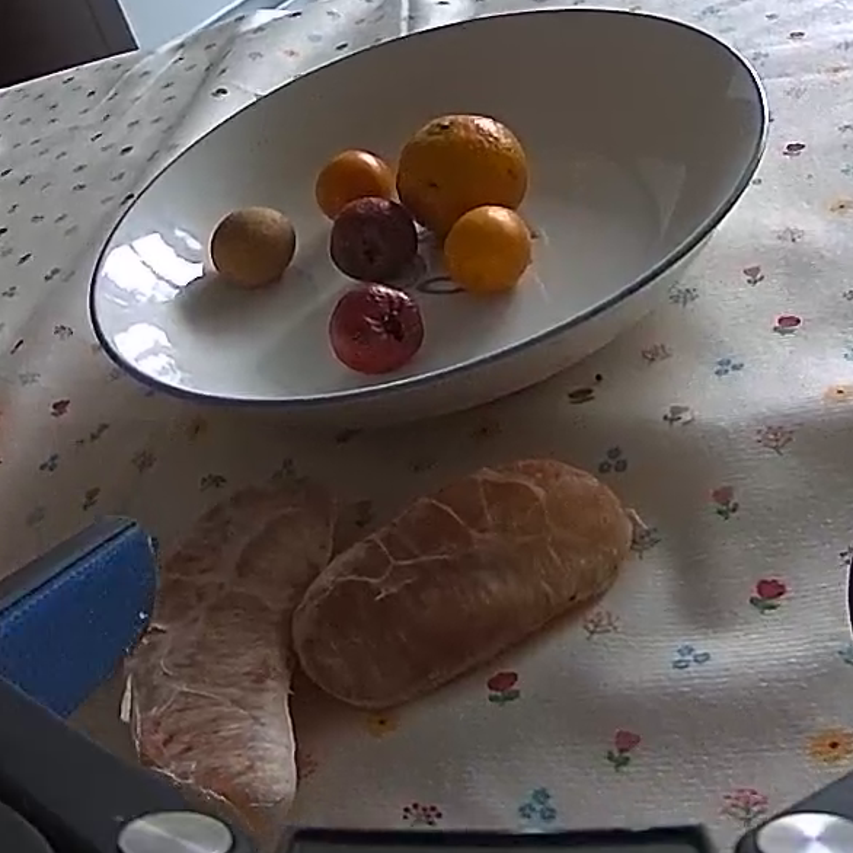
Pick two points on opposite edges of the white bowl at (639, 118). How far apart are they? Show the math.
True span ≈ 19.6 cm
Opposite edges: (103, 347), (762, 100)
Span in pixels = √((762 − 103)² + (347 − 100)²) = 704 px
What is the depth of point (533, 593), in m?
0.217
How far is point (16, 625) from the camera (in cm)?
9.5
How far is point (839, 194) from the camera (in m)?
0.315
